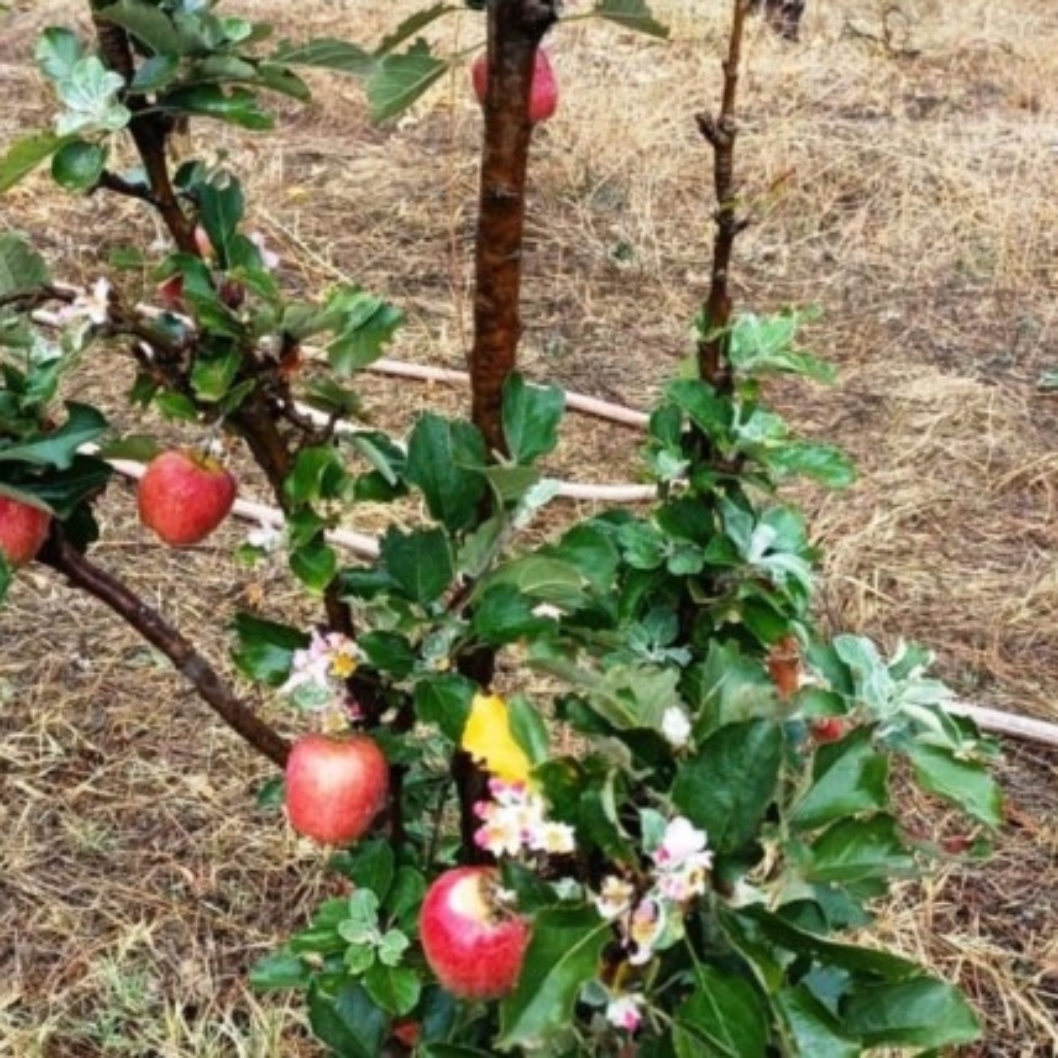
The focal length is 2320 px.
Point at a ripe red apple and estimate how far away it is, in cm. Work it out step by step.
Pixel: (470, 935)
Edges: (451, 871), (493, 997)
Apparent size = sqrt((493 - 451)^2 + (997 - 871)^2) = 133 px
Physical size: about 7.5 cm
Depth = focal length * physical size / apparent size = 2320 * 7.5 / 133 = 130.8 cm
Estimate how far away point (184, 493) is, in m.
1.511
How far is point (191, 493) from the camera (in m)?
1.511
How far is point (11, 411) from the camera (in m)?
1.503
